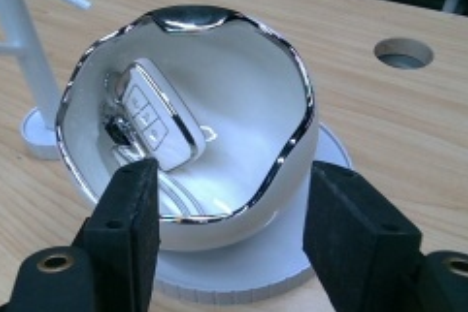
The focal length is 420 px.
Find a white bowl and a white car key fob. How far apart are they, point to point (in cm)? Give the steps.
White bowl: pixel (224, 66), depth ≈ 25.7 cm
White car key fob: pixel (162, 117), depth ≈ 24.5 cm
Gap across the image ≈ 4.9 cm
Depth gap = 25.7 - 24.5 = 1.2 cm
Total distance = sqrt(gap across the image^2 + depth gap^2) = sqrt(4.9^2 + 1.2^2) = 5.0 cm
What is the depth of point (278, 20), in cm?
42.6
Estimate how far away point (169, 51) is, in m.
0.25
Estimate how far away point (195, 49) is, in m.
0.25
